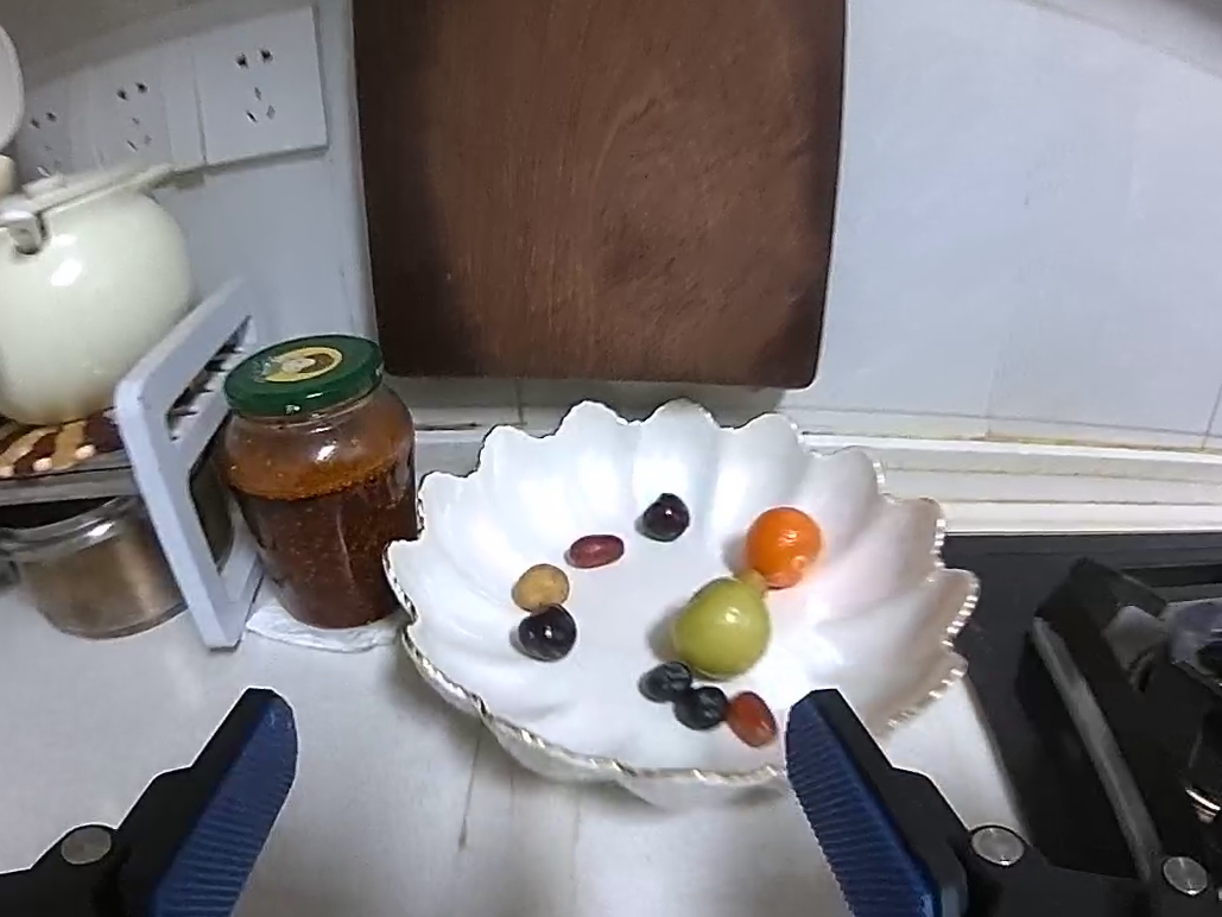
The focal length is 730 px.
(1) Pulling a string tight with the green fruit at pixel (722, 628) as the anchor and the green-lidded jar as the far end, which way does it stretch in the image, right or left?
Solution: left
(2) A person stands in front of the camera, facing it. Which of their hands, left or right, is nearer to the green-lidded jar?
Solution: right
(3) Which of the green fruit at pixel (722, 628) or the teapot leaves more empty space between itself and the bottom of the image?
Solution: the teapot
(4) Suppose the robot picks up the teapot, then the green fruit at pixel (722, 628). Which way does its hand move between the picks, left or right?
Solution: right
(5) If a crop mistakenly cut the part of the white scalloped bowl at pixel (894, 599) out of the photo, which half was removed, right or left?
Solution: right
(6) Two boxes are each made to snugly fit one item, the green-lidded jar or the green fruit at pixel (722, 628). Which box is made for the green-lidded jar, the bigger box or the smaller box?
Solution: the bigger box
